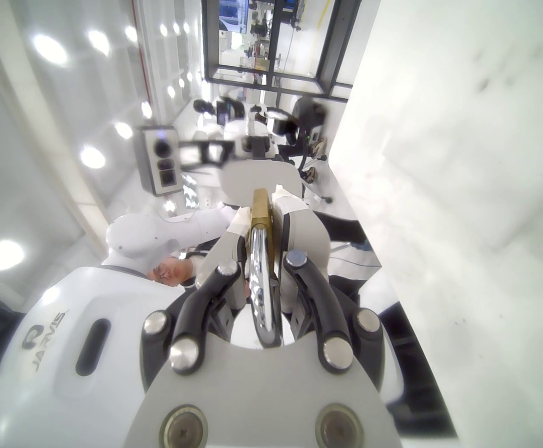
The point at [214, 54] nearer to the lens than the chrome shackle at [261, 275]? No
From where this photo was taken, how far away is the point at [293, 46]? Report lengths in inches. 136.7 in
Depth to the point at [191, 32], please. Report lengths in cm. 430.7 cm
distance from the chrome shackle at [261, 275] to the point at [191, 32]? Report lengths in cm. 616.1 cm
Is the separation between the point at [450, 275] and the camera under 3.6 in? No
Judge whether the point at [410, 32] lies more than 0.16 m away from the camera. Yes
